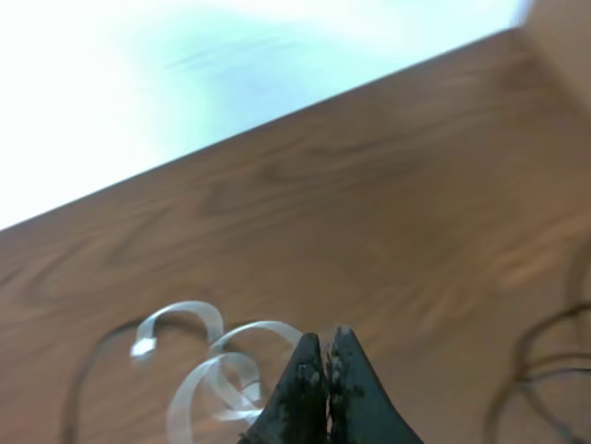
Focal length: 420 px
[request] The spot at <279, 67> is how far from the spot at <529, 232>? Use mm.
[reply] around 382 mm
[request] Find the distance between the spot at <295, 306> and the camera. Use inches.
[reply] around 20 in
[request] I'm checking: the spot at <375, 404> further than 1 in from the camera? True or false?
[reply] true
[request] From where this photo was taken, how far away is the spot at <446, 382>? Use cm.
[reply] around 46 cm
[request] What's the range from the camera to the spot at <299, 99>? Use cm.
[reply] around 60 cm
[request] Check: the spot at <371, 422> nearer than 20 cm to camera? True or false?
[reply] true
